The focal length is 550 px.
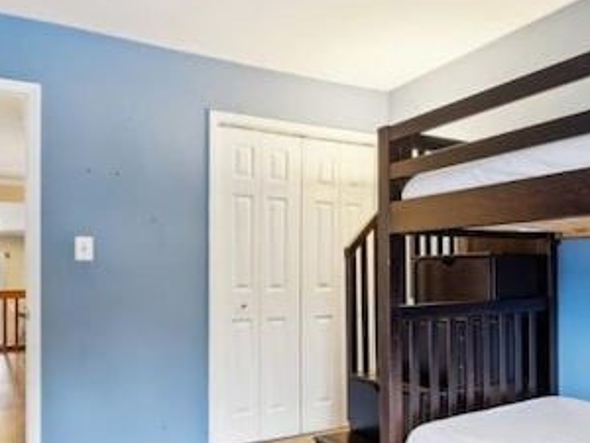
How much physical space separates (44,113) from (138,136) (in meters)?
0.48

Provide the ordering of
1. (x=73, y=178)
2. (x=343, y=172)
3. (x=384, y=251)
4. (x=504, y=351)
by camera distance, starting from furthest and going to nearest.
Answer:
(x=343, y=172) > (x=73, y=178) > (x=504, y=351) > (x=384, y=251)

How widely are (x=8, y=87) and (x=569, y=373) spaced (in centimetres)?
306

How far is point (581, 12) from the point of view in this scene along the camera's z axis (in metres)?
2.73

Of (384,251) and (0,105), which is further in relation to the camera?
(0,105)

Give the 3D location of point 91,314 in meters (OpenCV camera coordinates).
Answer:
(-1.08, 0.50, 2.88)

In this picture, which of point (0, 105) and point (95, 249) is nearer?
point (95, 249)

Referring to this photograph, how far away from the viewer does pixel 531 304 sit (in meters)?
2.55

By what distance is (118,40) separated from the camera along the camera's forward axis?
3107 mm

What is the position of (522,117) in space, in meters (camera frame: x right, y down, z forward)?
(1.21, -0.54, 3.00)

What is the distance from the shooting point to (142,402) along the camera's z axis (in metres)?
2.95

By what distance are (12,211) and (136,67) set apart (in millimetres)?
6840

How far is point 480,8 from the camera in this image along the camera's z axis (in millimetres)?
2840

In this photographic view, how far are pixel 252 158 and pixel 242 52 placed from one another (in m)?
0.61

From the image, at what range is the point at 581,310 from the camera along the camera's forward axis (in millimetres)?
2544

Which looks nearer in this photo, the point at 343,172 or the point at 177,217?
the point at 177,217

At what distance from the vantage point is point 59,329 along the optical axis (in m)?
2.78

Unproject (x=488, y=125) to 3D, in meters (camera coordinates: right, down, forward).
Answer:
(1.10, -0.53, 3.18)

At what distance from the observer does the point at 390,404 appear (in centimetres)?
201

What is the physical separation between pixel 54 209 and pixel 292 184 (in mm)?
1452

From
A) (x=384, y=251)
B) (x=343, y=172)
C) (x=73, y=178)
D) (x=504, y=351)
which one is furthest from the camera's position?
(x=343, y=172)

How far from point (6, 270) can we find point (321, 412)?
9.80 metres

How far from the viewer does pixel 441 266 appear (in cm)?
266
